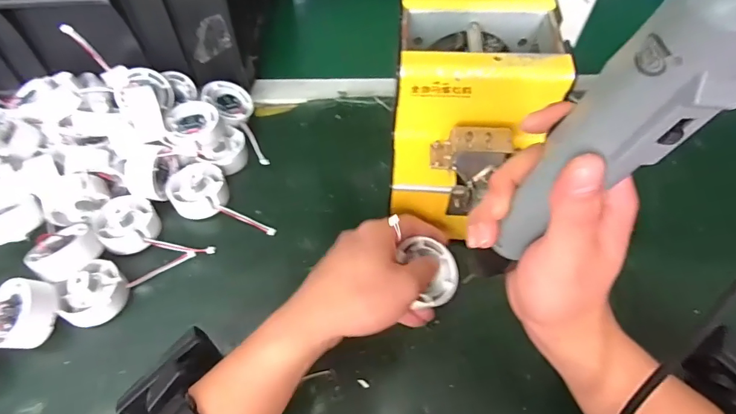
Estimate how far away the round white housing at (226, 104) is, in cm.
48.8
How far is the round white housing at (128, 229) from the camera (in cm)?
41.1
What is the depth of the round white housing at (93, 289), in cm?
37.1
